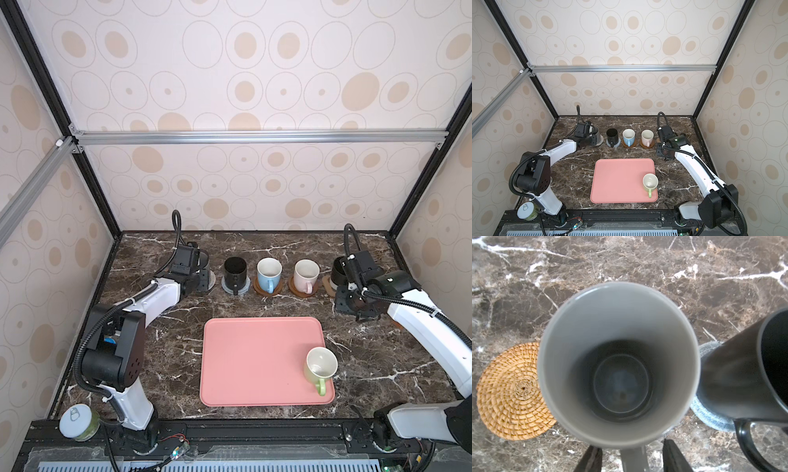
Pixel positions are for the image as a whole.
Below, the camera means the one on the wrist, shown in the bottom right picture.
gap fingertips the tan rattan coaster seen at <510, 391> (centimetres) = 17
the grey-blue coaster seen at <709, 414> camera distance (centimetres) = 18
side shift to align with the grey-blue coaster seen at <709, 414> (centimetres; use signs: + is left) = -9
